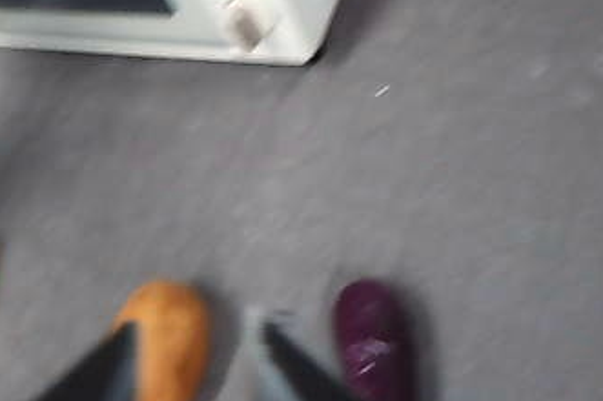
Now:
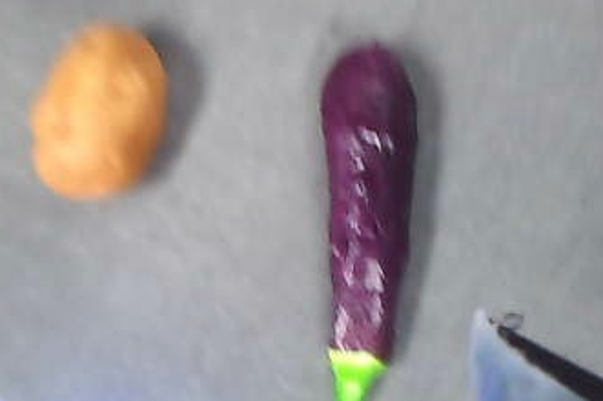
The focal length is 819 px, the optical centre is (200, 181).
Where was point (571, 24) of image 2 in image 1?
[521, 256]
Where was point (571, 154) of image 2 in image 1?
[540, 354]
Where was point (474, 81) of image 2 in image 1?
[454, 304]
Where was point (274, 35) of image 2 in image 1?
[291, 282]
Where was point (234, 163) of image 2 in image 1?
hidden
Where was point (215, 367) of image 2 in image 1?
out of view
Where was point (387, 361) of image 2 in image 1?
out of view
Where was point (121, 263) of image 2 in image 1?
out of view
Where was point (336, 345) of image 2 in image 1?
out of view
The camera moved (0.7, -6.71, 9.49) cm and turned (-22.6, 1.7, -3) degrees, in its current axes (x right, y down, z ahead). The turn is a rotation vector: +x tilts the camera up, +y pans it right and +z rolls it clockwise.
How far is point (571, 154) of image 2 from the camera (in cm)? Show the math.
In image 1: (540, 354)
Lens distortion: small
Without the rotation = (540, 354) rotated by (22.6, -1.7, 3) degrees = (508, 43)
Parallax in y = 43 − 154 = -111 px
Pixels from centre = 43 − 181 = -138 px
Depth = (focal length × move down − pixels from centre × move ahead) ÷ parallax = (819 × (-6.71) − (-138) × 9.49) ÷ (-111) = (-5495.49 − (-1309.62)) ÷ (-111) = -4185.87 ÷ (-111) = 37.7 cm
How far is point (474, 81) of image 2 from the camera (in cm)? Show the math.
In image 1: (454, 304)
Lens distortion: small
Without the rotation = (454, 304) rotated by (22.6, -1.7, 3) degrees = (433, -11)
Parallax in y = -11 − 81 = -92 px
Pixels from centre = -11 − 181 = -192 px
Depth = (focal length × move down − pixels from centre × move ahead) ÷ parallax = (819 × (-6.71) − (-192) × 9.49) ÷ (-92) = (-5495.49 − (-1822.08)) ÷ (-92) = -3673.41 ÷ (-92) = 39.9 cm
